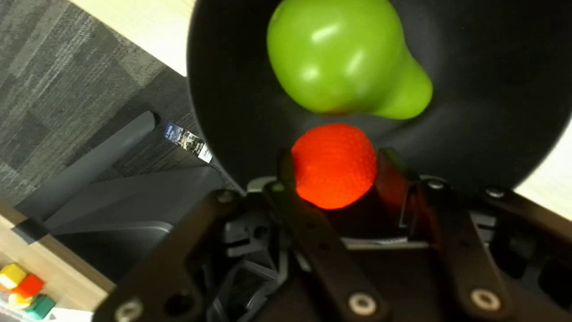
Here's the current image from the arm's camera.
Quick one: depth of the green pear-shaped fruit at (344, 55)?

143 mm

How far apart, point to point, are the red fruit at (334, 166) and the green pear-shaped fruit at (344, 55)?

52 mm

What's the camera's distance to the red fruit at (334, 166)?

159 mm

